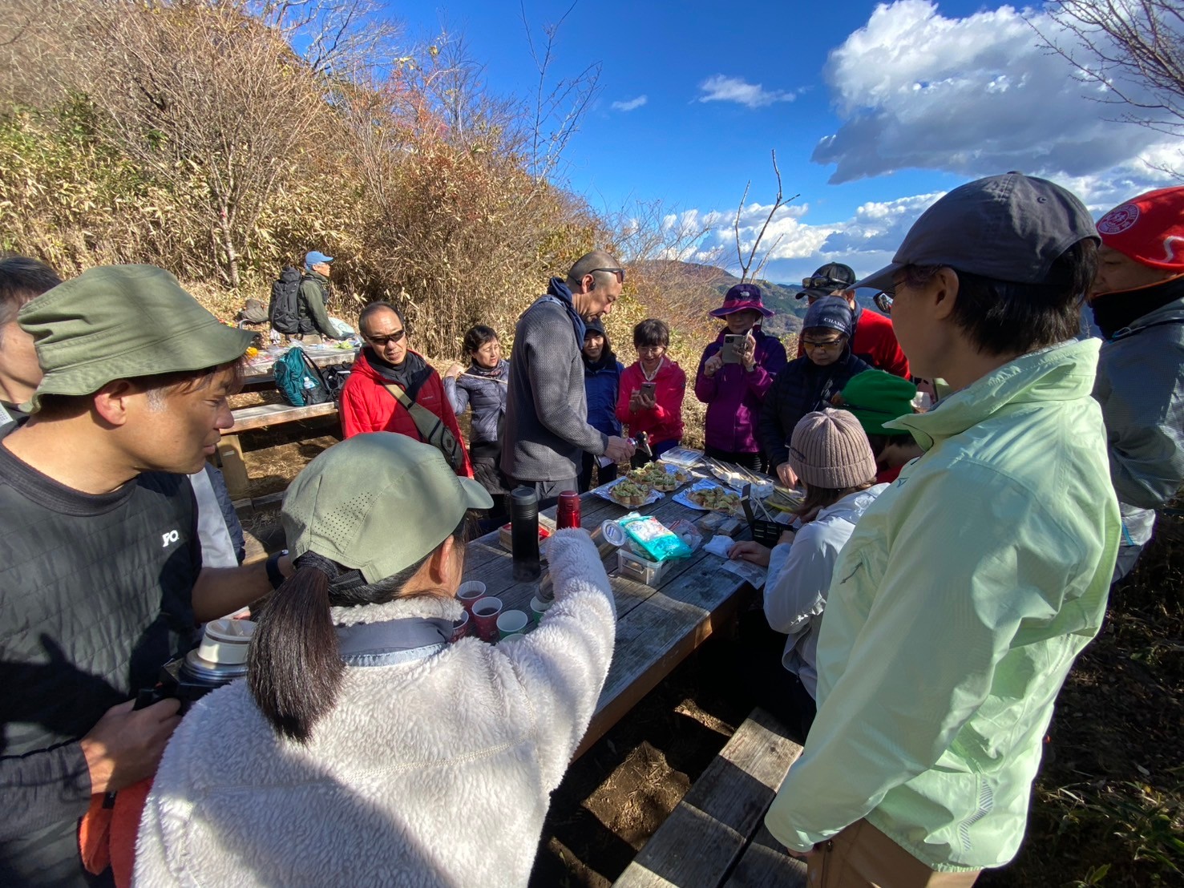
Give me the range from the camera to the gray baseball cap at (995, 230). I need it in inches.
27.0 inches

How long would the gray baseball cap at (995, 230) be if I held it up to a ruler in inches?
11.4 inches

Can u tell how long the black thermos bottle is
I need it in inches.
8.6 inches

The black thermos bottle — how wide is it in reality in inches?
2.5 inches

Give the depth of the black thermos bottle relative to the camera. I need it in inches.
53.3 inches

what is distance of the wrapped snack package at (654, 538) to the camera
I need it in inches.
57.7 inches

